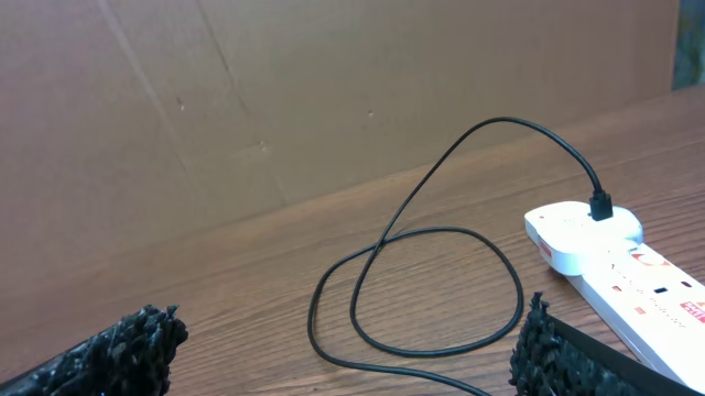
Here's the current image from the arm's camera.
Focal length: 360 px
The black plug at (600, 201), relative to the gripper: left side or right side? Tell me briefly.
For alignment with the black plug at (600, 201), the direction of travel is right.

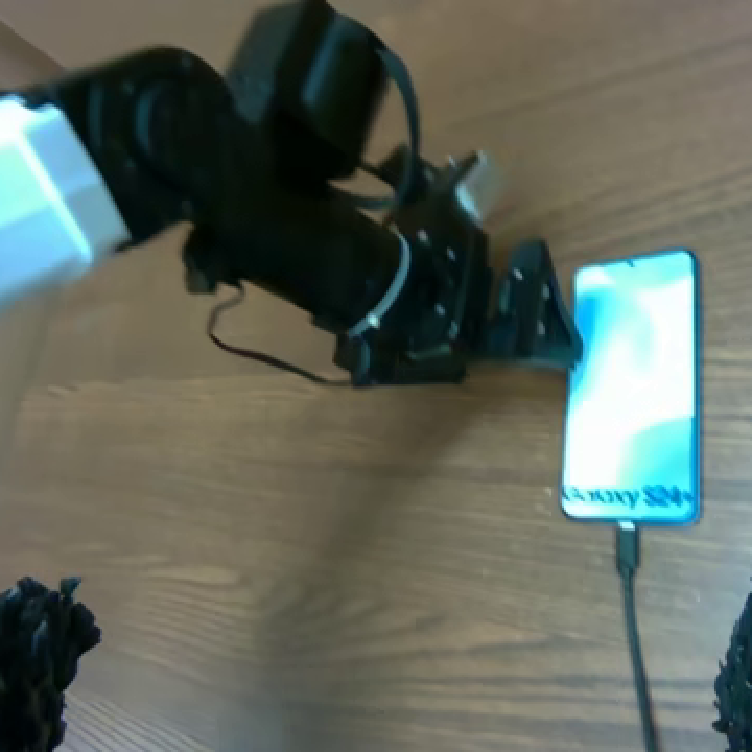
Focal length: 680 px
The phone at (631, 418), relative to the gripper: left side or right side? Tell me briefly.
For alignment with the phone at (631, 418), the direction of travel is right.

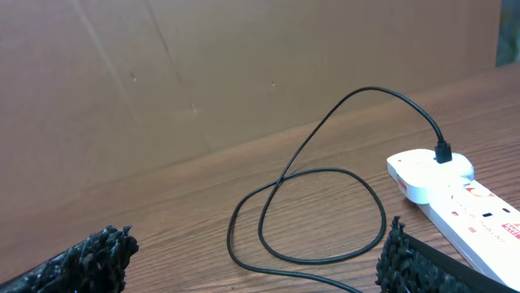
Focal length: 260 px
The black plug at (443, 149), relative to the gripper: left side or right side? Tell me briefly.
For alignment with the black plug at (443, 149), the direction of travel is right.

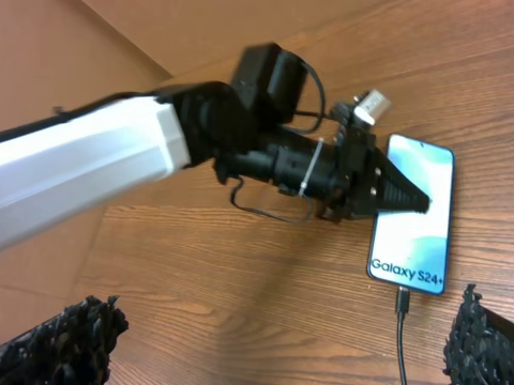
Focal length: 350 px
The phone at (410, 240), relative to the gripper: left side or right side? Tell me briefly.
For alignment with the phone at (410, 240), the direction of travel is right.

